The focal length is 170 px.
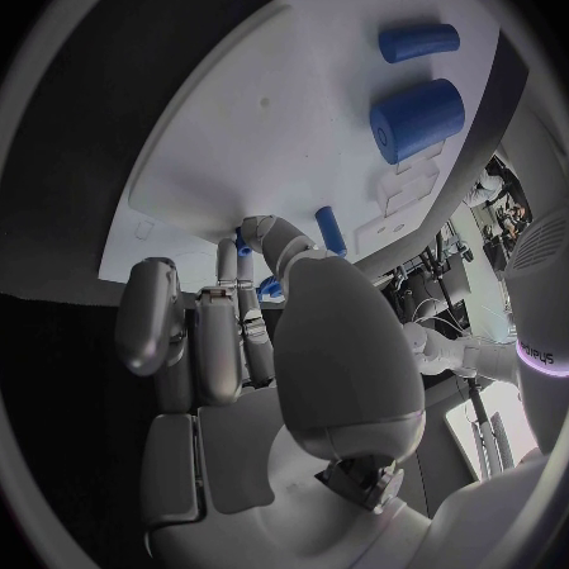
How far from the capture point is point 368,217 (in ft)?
0.670

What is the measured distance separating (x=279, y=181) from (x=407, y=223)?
275 mm

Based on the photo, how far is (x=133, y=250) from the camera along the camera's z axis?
0.110 m

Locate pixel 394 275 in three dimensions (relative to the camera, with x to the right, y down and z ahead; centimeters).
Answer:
(105.6, -7.0, 143.5)

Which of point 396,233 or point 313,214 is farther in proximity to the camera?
point 396,233

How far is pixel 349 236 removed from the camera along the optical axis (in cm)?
23.4

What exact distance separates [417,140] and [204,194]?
0.130m

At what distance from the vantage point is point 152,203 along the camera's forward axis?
0.076 m

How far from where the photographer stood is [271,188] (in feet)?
0.359

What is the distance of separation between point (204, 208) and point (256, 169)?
0.127 feet

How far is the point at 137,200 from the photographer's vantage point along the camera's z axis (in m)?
0.070

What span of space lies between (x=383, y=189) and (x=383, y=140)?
2.75 inches

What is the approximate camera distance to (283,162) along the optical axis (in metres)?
0.096

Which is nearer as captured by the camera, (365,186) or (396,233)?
(365,186)

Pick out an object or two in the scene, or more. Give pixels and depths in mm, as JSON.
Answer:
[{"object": "peg", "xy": [330, 230], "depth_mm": 137}]

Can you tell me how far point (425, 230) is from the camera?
35.6cm

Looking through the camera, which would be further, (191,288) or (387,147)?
(191,288)

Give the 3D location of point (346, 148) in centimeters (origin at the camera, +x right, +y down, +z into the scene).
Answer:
(4.6, -8.1, 10.7)
